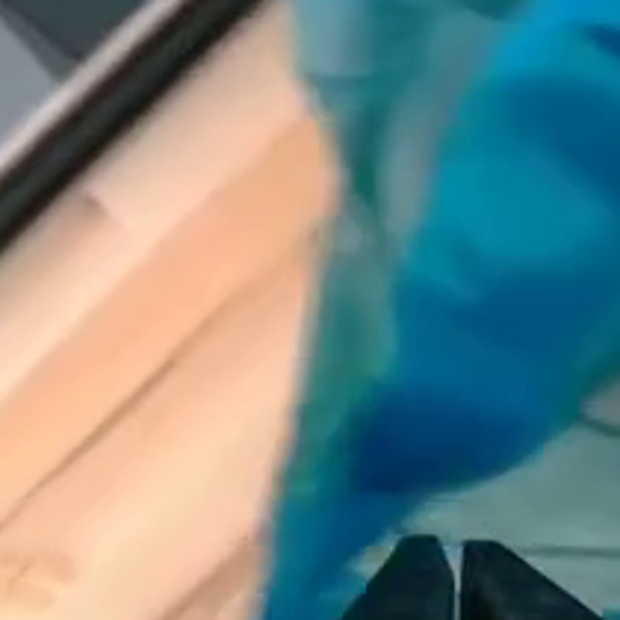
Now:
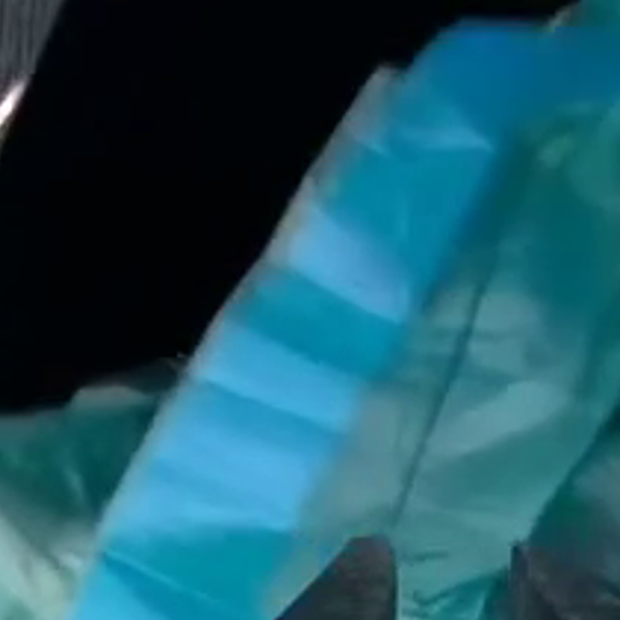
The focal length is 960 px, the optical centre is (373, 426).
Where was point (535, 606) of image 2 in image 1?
on the gripper
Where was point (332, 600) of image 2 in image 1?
on the gripper
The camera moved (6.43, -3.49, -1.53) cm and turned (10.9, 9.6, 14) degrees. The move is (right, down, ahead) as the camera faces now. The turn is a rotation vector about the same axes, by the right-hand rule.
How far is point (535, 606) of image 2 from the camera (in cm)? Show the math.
Match in image 1: it moves with the camera, so can't triangulate
Estimated depth ≈ 9.1 cm
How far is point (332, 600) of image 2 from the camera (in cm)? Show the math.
Match in image 1: it moves with the camera, so can't triangulate
Estimated depth ≈ 8.8 cm
